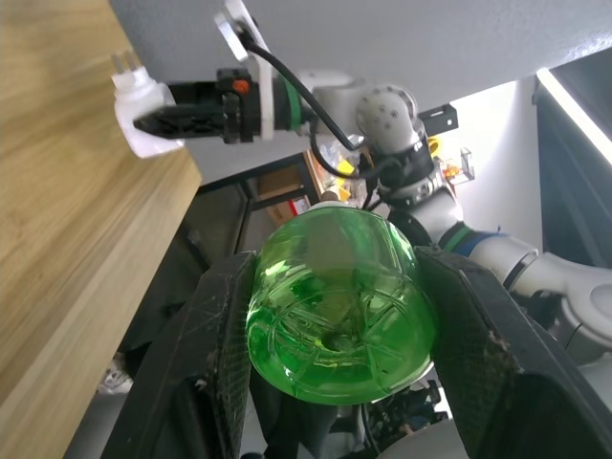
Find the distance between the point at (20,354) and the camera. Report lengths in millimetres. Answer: 219 millimetres
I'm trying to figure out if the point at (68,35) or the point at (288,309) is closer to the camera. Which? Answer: the point at (288,309)
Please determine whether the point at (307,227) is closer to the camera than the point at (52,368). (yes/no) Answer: yes
